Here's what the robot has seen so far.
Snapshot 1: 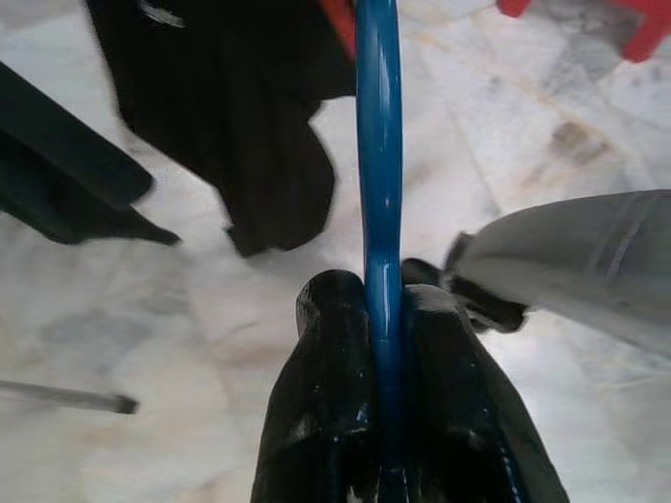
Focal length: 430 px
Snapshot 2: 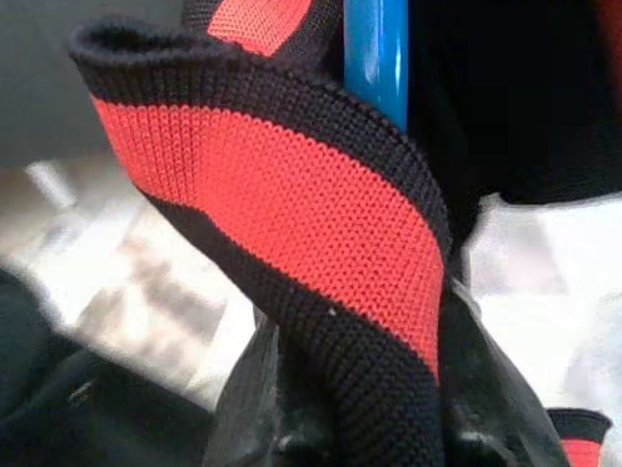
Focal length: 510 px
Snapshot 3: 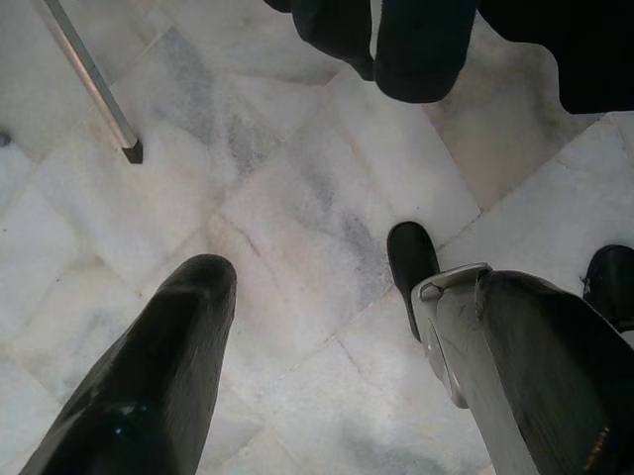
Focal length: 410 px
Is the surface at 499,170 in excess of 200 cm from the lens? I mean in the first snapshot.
No
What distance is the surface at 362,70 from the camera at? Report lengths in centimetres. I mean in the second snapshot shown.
~6.9 cm
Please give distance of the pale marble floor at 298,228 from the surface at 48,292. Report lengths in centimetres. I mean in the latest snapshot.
~47.8 cm
